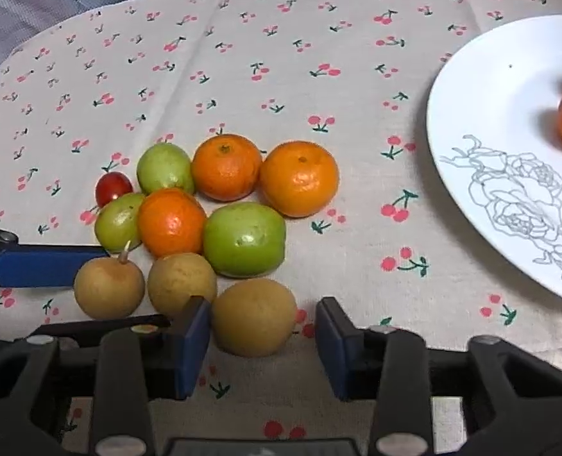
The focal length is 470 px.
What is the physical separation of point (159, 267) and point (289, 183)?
6.1 cm

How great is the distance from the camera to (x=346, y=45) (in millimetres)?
275

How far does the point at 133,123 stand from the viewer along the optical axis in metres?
0.28

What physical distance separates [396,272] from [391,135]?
7.6cm

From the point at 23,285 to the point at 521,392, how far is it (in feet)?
0.58

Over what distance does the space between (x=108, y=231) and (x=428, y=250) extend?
135 millimetres

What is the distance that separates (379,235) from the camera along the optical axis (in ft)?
0.62

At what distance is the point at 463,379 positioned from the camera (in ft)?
0.29

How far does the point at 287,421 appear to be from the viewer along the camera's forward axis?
0.491 ft

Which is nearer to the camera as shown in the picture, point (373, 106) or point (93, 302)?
point (93, 302)

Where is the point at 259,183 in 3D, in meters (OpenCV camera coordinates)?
(-0.010, -0.020, 0.214)

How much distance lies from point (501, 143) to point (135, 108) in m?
0.21

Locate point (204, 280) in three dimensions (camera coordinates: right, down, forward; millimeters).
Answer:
(-27, 19, 170)

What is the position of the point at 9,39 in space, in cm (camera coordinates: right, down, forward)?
(-39.1, -26.8, 57.0)

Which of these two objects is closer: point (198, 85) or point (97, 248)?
point (97, 248)

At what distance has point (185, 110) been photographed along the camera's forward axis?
269 millimetres

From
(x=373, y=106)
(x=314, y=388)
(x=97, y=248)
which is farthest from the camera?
(x=373, y=106)

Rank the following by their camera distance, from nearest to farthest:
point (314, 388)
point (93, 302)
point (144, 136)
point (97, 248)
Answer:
point (314, 388), point (93, 302), point (97, 248), point (144, 136)

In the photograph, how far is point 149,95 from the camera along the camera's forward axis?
29.0 centimetres

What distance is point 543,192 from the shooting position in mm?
176

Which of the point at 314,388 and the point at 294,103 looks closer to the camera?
the point at 314,388

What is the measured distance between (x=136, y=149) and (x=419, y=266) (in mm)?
168

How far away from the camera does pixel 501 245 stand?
0.16m
